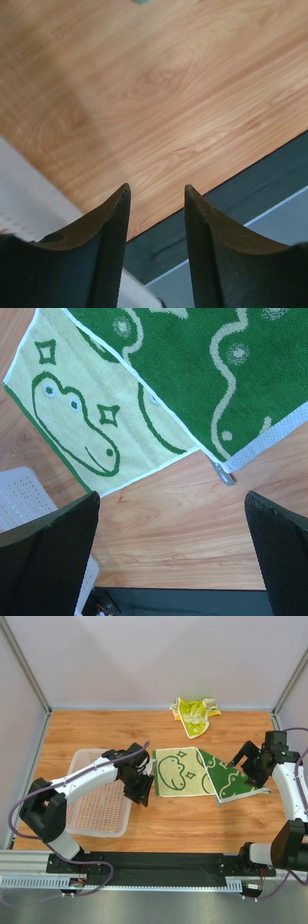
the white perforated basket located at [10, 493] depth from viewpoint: 17 inches
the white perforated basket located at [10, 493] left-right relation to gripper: left
